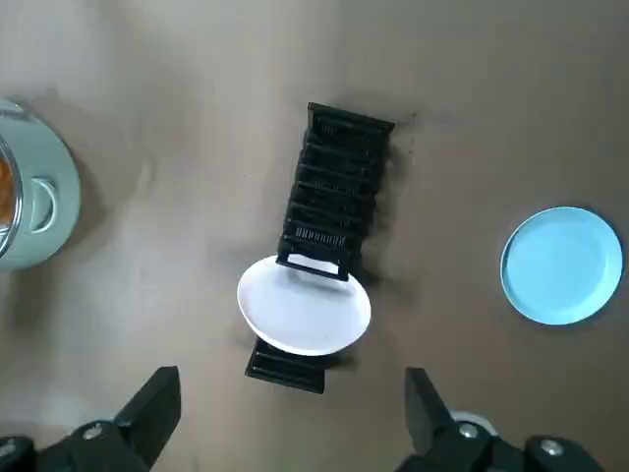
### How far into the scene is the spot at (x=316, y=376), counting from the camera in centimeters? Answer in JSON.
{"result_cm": 57}

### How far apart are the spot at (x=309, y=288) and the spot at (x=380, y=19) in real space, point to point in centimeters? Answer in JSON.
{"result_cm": 41}

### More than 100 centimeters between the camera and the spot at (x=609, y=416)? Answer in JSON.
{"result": false}

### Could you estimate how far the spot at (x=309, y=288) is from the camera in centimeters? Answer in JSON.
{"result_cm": 57}

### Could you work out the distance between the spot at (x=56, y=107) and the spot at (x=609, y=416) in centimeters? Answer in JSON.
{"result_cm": 102}

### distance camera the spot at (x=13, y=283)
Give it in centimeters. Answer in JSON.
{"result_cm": 63}

